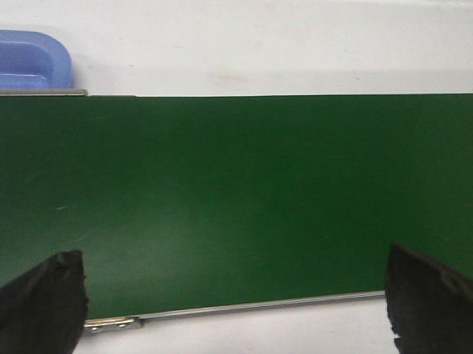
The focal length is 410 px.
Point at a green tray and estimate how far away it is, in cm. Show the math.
Location: (206, 201)
Edge pixels: (233, 98), (235, 304)
Span in the image = √((235 - 233)² + (304 - 98)²) = 206 px
Physical span ≈ 14.6 cm
Distance = focal length × physical span / span in the image = 410 × 14.6 / 206 = 29.1 cm
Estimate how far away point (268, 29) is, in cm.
41.5
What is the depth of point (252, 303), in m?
0.255
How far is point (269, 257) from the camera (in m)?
0.267
